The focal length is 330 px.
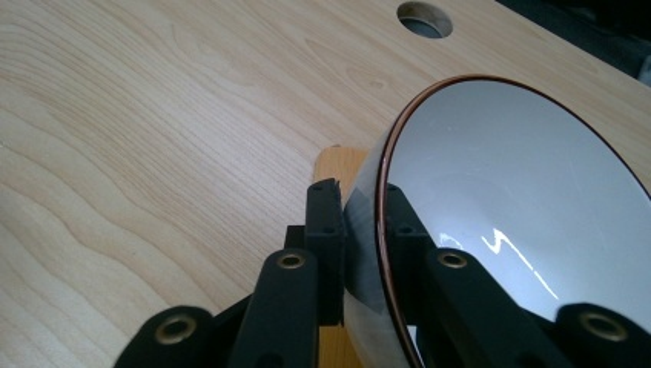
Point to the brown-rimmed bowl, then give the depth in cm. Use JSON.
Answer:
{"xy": [524, 175], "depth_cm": 14.7}

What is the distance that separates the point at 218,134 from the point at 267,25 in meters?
0.104

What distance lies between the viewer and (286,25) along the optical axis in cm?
24.6

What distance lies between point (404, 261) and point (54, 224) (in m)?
0.162

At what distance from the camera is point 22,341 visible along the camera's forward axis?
0.130m

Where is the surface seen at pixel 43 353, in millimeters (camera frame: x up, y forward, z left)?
(-66, 129, 109)

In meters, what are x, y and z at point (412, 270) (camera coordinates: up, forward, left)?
(-0.019, 0.073, -0.019)

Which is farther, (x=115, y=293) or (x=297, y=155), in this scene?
(x=297, y=155)

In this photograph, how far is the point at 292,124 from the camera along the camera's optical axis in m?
0.202

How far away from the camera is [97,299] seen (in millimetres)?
140

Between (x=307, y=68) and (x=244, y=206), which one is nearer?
(x=244, y=206)

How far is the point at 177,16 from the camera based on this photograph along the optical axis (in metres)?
0.232

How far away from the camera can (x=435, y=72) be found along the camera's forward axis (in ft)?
0.810

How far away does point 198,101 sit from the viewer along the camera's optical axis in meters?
0.199

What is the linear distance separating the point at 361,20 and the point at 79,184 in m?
0.222

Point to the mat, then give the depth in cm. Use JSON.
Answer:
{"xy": [338, 163], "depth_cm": 19.1}

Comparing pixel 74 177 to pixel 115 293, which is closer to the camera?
pixel 115 293

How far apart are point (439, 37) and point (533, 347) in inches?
11.38

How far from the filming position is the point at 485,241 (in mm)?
166
